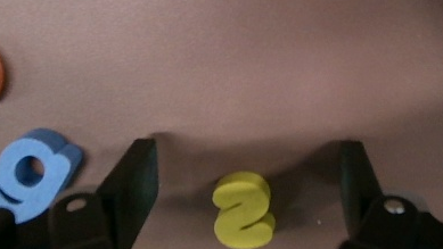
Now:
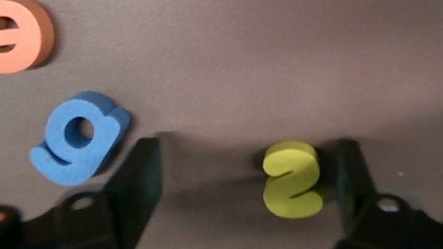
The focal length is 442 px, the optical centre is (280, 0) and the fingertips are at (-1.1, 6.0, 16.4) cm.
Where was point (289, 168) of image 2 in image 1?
[238, 200]
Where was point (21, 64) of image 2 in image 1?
out of view
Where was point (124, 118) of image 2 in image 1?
[75, 155]
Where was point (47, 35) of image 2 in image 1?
out of view
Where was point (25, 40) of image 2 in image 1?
out of view
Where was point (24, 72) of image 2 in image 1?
out of view
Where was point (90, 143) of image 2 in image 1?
[41, 182]
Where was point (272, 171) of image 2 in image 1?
[222, 203]
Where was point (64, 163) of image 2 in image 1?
[15, 202]
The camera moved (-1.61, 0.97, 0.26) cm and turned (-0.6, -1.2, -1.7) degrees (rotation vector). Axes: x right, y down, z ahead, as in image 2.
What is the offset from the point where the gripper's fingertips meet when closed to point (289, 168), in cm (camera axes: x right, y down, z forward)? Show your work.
Match in image 1: (238, 200)
Lens distortion: small
With the camera's turn undone = (238, 200) rotated by (0.6, 1.2, 1.7) degrees = (242, 193)
Shift in x = 242 − 289 = -47 px
Pixels from centre = 242 − 280 = -38 px
Depth = (focal length × move right − pixels from centre × move ahead) / shift = (442 × (-1.61) − (-38) × 0.26) / (-47) = (-711.62 − (-9.88)) / (-47) = -701.74 / (-47) = 14.9 cm
Right of the camera = (x − centre x) × depth / focal length = (289 − 280) × 14.9 / 442 = 0.3 cm
Down from the camera = (y − centre y) × depth / focal length = (168 − 0) × 14.9 / 442 = 5.7 cm
From the fingertips = (right, down, depth) − fingertips = (0.3, 5.7, 14.9) − (-1.1, 6.0, 16.4) = (1.4, -0.3, -1.5) cm
Between the fingers? yes
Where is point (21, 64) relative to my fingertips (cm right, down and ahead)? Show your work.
Match in image 1: out of view, so can't triangulate
Depth ≈ 14.9 cm
Right of the camera = (x − centre x) × depth / focal length = (21 − 280) × 14.9 / 442 = -8.7 cm
Down from the camera = (y − centre y) × depth / focal length = (64 − 0) × 14.9 / 442 = 2.2 cm
From the fingertips = (right, down, depth) − fingertips = (-8.7, 2.2, 14.9) − (-1.1, 6.0, 16.4) = (-7.6, -3.8, -1.5) cm
Between the fingers? no
